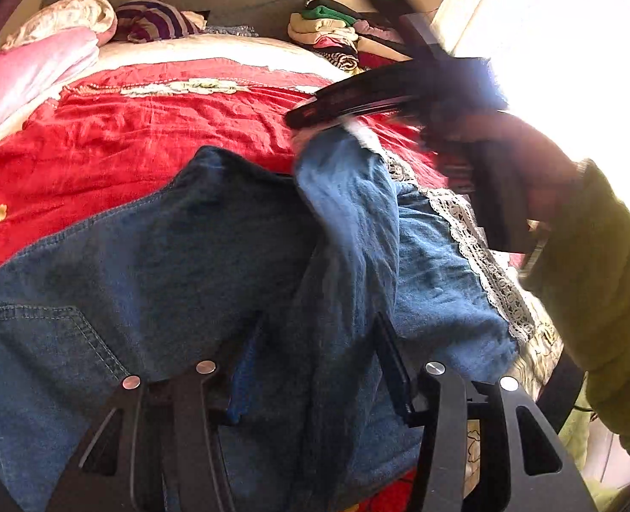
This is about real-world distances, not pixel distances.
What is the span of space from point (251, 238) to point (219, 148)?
66mm

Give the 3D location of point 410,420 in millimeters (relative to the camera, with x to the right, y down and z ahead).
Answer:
(27, 47, 61)

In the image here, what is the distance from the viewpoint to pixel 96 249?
98 millimetres

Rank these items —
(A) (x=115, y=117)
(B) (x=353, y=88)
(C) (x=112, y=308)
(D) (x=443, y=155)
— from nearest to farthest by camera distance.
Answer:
(C) (x=112, y=308)
(B) (x=353, y=88)
(D) (x=443, y=155)
(A) (x=115, y=117)

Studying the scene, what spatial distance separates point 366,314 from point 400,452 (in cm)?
7.8

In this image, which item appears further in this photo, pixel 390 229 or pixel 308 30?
pixel 308 30

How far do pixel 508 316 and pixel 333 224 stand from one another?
0.195 m

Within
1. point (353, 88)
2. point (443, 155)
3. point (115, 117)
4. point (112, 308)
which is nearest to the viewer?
point (112, 308)

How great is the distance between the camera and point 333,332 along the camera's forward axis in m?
0.108

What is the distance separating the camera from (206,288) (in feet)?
0.392

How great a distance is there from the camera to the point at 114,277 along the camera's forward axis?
0.322 feet

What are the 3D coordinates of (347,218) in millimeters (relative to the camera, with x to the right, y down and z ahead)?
(18, -21, 144)

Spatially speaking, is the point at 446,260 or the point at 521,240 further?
the point at 446,260

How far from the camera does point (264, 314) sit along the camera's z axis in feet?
0.385

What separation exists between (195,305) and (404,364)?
93 mm

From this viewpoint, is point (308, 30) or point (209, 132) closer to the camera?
point (209, 132)

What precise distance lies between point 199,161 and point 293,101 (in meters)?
0.276

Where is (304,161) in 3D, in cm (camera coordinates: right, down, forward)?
(-0.8, -6.4, 16.9)

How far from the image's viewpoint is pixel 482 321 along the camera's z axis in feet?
0.554

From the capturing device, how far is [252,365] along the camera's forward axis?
0.097 m

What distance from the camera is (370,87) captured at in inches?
4.36

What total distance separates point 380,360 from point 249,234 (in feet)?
0.316

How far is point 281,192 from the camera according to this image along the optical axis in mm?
166
